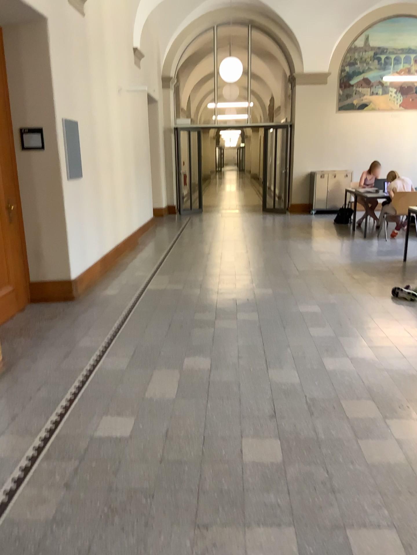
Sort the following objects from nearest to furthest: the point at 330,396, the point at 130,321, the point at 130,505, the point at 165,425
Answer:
the point at 130,505
the point at 165,425
the point at 330,396
the point at 130,321

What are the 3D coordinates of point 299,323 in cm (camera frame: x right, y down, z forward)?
(81, 46, 409)

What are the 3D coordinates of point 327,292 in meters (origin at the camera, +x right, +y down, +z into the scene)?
(1.26, 0.22, 4.85)

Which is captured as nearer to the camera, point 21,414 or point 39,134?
point 21,414

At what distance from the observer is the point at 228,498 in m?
2.02

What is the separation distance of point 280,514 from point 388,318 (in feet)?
8.69

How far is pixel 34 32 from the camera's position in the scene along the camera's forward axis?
4.20 metres

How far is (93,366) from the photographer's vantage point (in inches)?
130

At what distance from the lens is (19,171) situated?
4.50 metres

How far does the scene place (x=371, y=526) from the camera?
1854mm

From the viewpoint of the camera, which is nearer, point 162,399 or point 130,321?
point 162,399

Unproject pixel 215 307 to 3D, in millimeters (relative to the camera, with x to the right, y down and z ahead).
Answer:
(72, 357, 4527)

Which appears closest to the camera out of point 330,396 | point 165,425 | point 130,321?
point 165,425

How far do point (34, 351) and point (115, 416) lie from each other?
1.25 meters

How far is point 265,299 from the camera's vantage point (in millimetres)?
4719

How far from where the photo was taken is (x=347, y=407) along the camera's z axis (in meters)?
2.72

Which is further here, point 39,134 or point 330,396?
point 39,134

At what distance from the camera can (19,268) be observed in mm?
4488

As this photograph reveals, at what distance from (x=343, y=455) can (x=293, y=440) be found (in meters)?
0.26

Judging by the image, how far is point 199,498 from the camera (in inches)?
79.6

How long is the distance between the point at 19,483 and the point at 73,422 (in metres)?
0.51

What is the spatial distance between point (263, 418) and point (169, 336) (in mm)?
1418

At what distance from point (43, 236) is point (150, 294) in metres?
1.23
